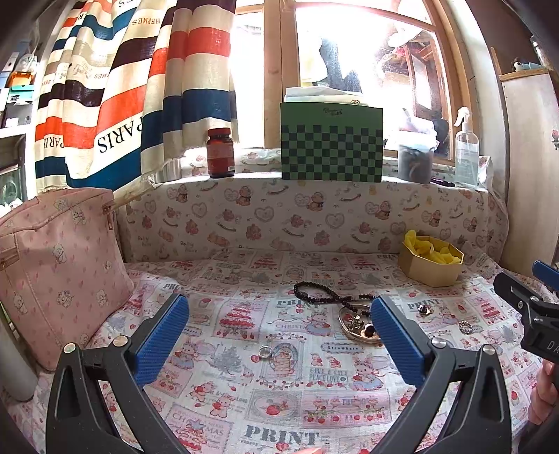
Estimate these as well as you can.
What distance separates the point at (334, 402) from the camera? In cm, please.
12.5 cm
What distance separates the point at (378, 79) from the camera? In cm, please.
72.6 cm
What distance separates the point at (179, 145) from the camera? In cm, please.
32.5 cm
